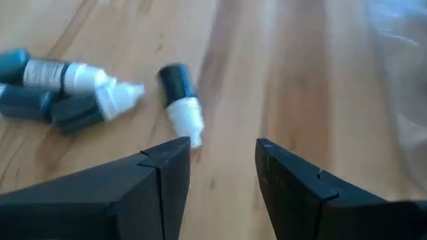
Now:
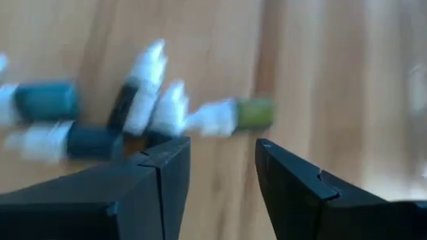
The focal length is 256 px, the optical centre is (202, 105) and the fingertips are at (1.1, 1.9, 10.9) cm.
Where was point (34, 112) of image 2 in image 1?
out of view
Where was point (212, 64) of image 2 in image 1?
[161, 56]
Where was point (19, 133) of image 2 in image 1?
out of view
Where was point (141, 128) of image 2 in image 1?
[74, 87]
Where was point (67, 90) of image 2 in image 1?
[21, 52]
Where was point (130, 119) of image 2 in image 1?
[67, 78]
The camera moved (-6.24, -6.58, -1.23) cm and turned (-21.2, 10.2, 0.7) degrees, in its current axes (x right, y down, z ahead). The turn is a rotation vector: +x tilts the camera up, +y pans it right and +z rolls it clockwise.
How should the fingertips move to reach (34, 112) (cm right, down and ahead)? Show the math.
Match in image 1: out of view, so can't triangulate
Estimated depth ≈ 11.0 cm
Right of the camera = (x - centre x) · depth / focal length = (34 - 202) · 11.0 / 256 = -7.2 cm
Down from the camera = (y - centre y) · depth / focal length = (112 - 105) · 11.0 / 256 = 0.3 cm
Offset = (right, down, depth) - fingertips = (-7.2, 0.3, 11.0) - (1.1, 1.9, 10.9) = (-8.3, -1.6, 0.1) cm
Between the fingers? no
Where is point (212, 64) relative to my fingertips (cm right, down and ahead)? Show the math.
Match in image 1: (161, 56)
Lens distortion: small
Without the rotation = (161, 56) rotated by (21.2, -10.2, -0.7) degrees = (99, -60)
Parallax in y = -60 - 64 = -124 px
Pixels from centre = -60 - 105 = -165 px
Depth = (focal length · move down - pixels from centre · move ahead) / parallax = (256 · (-6.58) - (-165) · (-1.23)) / (-124) = (-1684.48 - 202.95) / (-124) = -1887.43 / (-124) = 15.2 cm
Right of the camera = (x - centre x) · depth / focal length = (212 - 202) · 15.2 / 256 = 0.6 cm
Down from the camera = (y - centre y) · depth / focal length = (64 - 105) · 15.2 / 256 = -2.4 cm
Offset = (right, down, depth) - fingertips = (0.6, -2.4, 15.2) - (1.1, 1.9, 10.9) = (-0.5, -4.3, 4.3) cm
Between the fingers? no
